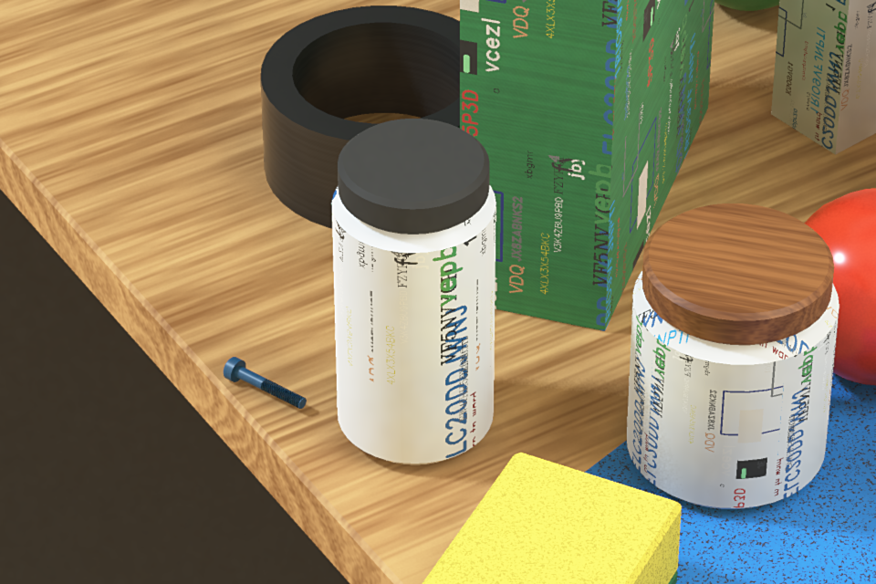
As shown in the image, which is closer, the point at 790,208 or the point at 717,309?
the point at 717,309

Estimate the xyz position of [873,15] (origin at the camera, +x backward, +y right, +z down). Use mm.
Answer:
(-1395, 185, -118)

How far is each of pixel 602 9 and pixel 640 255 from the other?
0.536 feet

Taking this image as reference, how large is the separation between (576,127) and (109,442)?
64.5 cm

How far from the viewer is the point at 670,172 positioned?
1.399m

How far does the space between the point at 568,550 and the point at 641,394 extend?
0.285 feet

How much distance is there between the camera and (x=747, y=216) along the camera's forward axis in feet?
4.045

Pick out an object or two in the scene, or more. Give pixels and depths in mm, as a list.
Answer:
- bolt [270, 387]: 1295 mm

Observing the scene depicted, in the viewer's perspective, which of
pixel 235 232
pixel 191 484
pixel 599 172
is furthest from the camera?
pixel 191 484

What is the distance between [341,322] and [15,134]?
0.866ft

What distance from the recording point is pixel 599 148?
1277 millimetres

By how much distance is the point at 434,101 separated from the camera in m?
1.441

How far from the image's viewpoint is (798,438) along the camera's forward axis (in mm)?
1229

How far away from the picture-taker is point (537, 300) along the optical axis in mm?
1333

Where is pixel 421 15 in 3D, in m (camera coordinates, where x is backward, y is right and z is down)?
(-1.429, -0.007, -0.121)

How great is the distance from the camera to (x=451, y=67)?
1421mm

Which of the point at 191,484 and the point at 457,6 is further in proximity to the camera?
the point at 191,484

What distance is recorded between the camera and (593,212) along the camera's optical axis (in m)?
1.297
